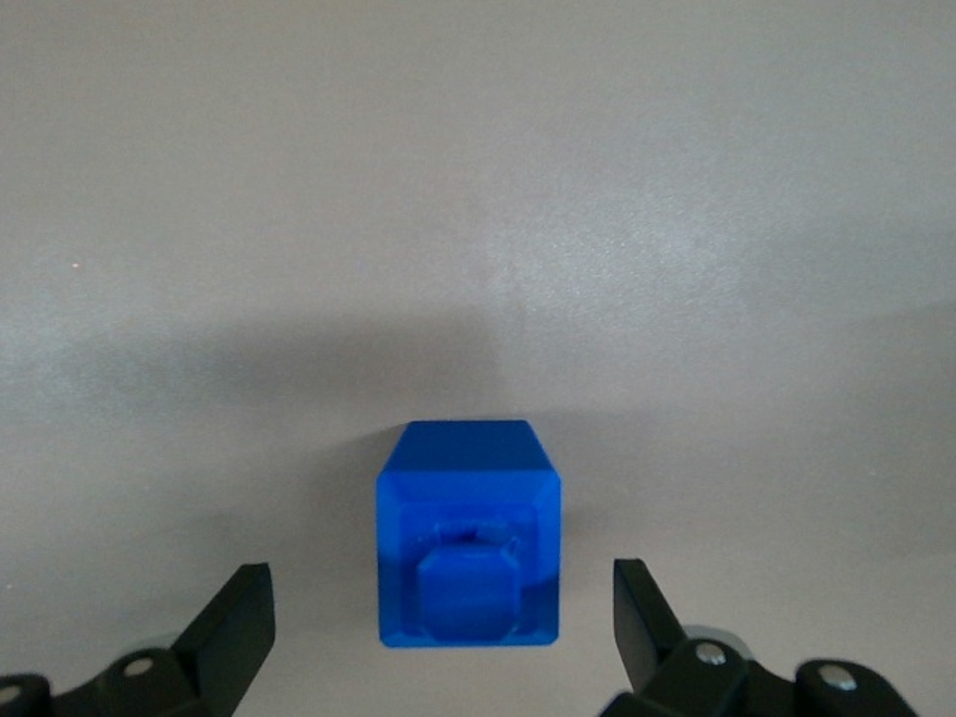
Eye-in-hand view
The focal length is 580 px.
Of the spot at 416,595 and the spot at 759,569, the spot at 416,595 is higher.
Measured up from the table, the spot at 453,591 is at 3.2 inches.
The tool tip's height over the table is 2.3 inches.
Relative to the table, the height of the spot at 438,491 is 2.8 inches.
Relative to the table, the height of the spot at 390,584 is 2.8 inches.
